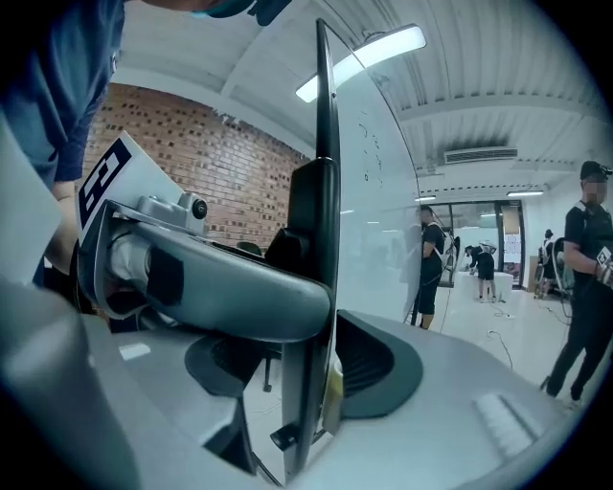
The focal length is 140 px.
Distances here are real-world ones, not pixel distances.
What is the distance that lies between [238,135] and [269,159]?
38.3 cm

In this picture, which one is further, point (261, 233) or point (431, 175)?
point (431, 175)

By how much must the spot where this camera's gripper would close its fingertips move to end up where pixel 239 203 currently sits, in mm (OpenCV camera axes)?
(-561, -386, 1037)

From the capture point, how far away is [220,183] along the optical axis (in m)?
1.01

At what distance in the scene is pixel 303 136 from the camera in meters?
1.68

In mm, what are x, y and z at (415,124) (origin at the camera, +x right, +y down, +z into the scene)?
(1258, -1369, 1162)

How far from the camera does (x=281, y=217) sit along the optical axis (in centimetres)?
146.0

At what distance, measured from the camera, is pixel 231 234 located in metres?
1.09

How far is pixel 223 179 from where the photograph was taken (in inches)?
40.29

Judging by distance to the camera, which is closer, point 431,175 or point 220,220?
point 220,220

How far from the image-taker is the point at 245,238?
1.19 m

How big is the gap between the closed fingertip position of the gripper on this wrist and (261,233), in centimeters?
127.0

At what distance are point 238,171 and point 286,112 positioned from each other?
0.97 m

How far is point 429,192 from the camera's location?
253.2cm

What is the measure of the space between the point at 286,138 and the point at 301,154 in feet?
0.87

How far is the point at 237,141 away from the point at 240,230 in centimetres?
81.1

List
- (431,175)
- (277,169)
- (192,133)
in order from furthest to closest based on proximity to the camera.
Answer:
1. (431,175)
2. (277,169)
3. (192,133)

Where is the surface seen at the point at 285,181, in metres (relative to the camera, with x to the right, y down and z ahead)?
(-0.227, -0.662, 1.486)

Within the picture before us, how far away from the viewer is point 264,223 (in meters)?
1.32

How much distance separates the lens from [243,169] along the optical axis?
1144 millimetres

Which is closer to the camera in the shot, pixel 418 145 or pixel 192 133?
pixel 192 133

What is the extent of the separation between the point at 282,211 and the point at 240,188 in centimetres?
47.2

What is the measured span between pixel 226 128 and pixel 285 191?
32.97 inches

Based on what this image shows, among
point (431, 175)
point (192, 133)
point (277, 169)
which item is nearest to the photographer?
point (192, 133)

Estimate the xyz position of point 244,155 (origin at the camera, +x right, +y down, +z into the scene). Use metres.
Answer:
(-0.561, -0.787, 1.134)

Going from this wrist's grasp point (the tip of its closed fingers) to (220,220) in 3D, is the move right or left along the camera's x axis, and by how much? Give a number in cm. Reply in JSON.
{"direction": "left", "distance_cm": 66.7}
